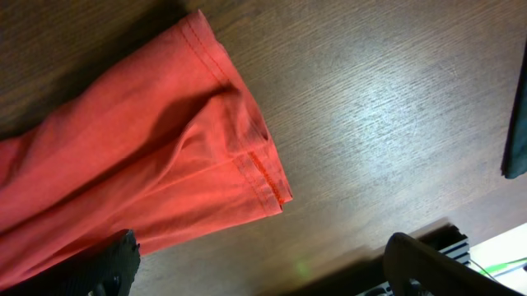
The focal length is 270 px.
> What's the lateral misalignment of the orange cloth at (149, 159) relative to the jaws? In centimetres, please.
left by 8.6
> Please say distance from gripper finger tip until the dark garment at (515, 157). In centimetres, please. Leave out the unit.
33.8
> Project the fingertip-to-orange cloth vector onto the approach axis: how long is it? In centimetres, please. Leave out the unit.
10.9
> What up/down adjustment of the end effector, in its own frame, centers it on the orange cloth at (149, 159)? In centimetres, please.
down by 2.3
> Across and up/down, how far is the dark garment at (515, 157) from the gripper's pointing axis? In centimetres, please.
right by 27.5; down by 5.9
